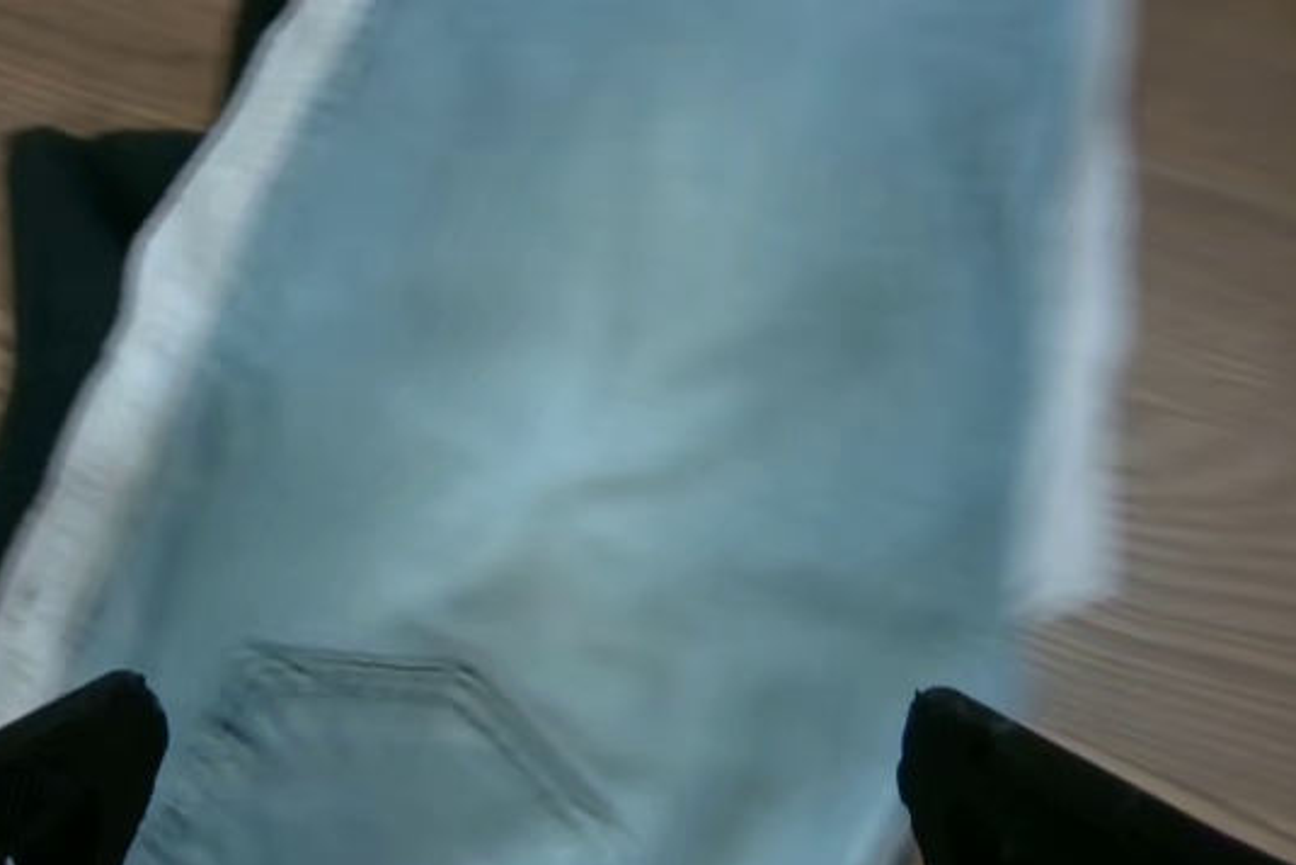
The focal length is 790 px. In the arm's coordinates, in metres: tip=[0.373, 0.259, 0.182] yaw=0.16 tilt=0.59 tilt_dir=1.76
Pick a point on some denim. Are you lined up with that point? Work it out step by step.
Denim: at (560, 548)
Going straight down, the gripper lands at: (536, 613)
Gap right in the image ≈ 0.007 m
Gap up in the image ≈ 0.019 m
Image right, in the arm's axes = (cos(yaw), sin(yaw)) = (cos(0.16), sin(0.16)) = (0.987, 0.159)
Image up, in the arm's axes = (-sin(yaw), cos(yaw)) = (-0.159, 0.987)
Move = gap right · image right + gap up · image up = 0.007 · (0.987, 0.159) + 0.019 · (-0.159, 0.987) = (0.004, 0.020) m
Goal = tip + move = (0.373, 0.259) + (0.004, 0.020) = (0.377, 0.279) m
Distance to move = √(0.004² + 0.020²) = 0.02040 m
Lined up (within 0.02 m)? 0.02040 ≥ 0.02, so no
